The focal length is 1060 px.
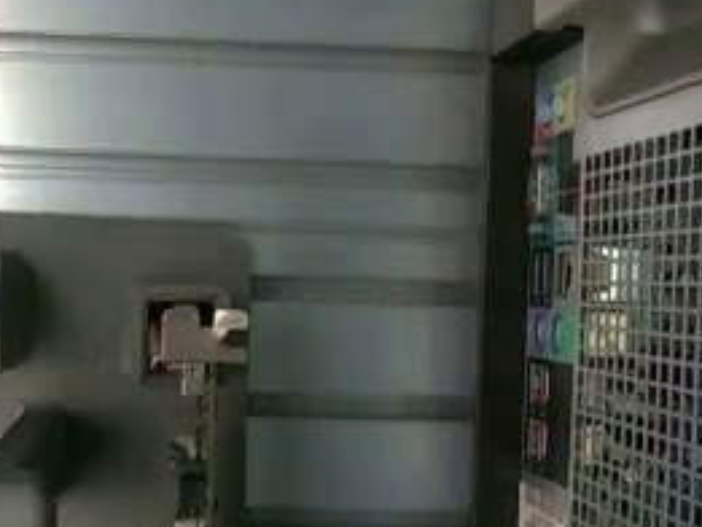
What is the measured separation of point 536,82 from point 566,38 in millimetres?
31

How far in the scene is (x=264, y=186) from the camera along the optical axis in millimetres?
363

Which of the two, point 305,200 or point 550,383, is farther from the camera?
point 305,200

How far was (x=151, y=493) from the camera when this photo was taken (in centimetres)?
35.1

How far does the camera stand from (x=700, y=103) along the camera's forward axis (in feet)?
0.857

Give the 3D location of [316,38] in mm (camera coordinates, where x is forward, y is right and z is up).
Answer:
(366, -13, 76)

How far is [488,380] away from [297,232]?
0.263 ft

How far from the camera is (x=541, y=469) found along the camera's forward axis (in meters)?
0.343

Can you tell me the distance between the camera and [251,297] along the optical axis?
36.2 cm

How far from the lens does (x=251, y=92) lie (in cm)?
36.2

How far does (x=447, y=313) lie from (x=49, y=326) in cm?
13.6

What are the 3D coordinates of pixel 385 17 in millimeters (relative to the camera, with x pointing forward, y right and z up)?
(370, 11, 83)

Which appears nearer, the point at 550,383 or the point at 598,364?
the point at 598,364

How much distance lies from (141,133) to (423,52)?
10.0cm

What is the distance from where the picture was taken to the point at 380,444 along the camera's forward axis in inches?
14.52

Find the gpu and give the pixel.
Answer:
(197, 450)

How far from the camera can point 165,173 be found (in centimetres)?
35.7

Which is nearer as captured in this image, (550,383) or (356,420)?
(550,383)
